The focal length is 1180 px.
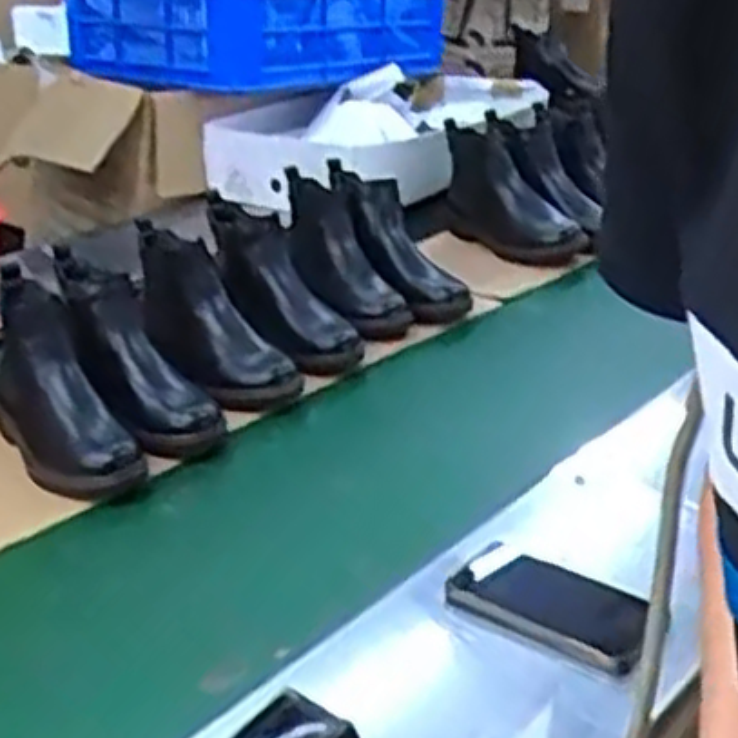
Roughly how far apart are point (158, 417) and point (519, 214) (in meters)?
0.632

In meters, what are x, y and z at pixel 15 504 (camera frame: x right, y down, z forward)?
(-0.366, 0.141, 1.254)

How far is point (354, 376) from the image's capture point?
1305mm

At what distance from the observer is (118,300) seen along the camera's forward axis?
1.204 meters

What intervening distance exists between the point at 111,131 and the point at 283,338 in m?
0.544

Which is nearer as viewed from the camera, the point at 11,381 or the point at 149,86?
the point at 11,381

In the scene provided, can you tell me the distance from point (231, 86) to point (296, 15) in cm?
14.3

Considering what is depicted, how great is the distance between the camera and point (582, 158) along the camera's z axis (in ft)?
5.347

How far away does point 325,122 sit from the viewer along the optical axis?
179.8cm

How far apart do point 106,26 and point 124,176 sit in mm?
214

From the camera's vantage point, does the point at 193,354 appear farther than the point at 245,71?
No

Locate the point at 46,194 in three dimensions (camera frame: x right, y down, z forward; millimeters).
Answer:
(-501, -271, 1869)

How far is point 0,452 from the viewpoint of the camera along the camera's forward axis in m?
1.237

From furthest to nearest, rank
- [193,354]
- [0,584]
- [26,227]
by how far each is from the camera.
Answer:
[26,227], [193,354], [0,584]

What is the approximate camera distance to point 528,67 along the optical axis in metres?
2.103

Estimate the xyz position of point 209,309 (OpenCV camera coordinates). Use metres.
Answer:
(-0.165, -0.062, 1.239)

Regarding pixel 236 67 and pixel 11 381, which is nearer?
pixel 11 381

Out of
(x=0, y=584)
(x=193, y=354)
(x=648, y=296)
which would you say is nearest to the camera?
(x=648, y=296)

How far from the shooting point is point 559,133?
162.8 centimetres

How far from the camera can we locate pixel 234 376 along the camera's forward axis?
4.057ft

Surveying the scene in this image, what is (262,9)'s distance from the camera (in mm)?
1652

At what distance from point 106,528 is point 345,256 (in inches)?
18.85

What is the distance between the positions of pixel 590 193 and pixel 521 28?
787 millimetres
